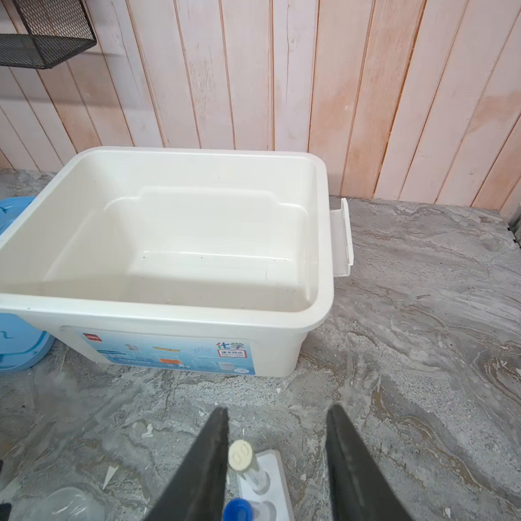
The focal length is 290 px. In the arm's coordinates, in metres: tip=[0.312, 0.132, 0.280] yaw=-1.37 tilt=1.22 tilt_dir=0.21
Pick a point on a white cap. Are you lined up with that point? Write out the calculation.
White cap: at (239, 453)
Going straight down, the gripper lands at: (282, 500)
Gap right in the picture ≈ -0.024 m
Gap up in the picture ≈ 0.012 m
Picture right, in the arm's axes = (cos(yaw), sin(yaw)) = (cos(-1.37), sin(-1.37)) = (0.199, -0.980)
Picture up, in the arm's axes = (-sin(yaw), cos(yaw)) = (0.980, 0.199)
Move = gap right * picture right + gap up * picture up = -0.024 * (0.199, -0.980) + 0.012 * (0.980, 0.199) = (0.007, 0.026) m
Goal = tip + move = (0.312, 0.132) + (0.007, 0.026) = (0.319, 0.158) m
Distance to move = sqrt(0.007^2 + 0.026^2) = 0.027 m
Lined up (within 0.02 m)? 0.027 >= 0.02, so no
